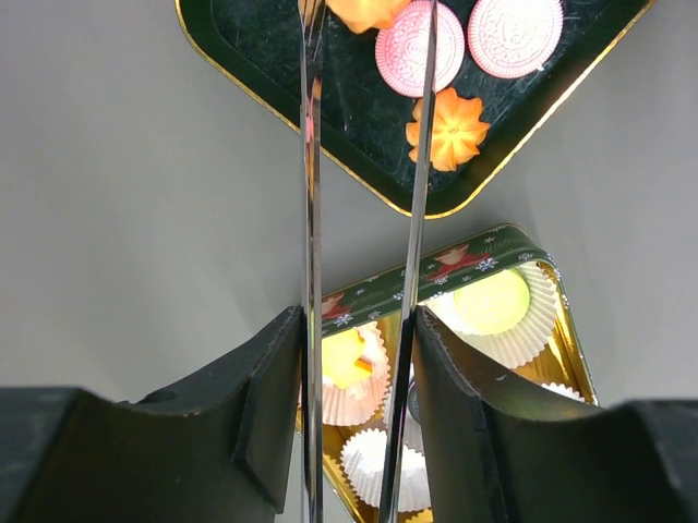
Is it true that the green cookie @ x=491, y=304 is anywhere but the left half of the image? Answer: yes
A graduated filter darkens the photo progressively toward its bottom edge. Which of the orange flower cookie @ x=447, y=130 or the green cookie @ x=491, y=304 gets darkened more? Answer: the green cookie
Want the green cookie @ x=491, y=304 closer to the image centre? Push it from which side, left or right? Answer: right
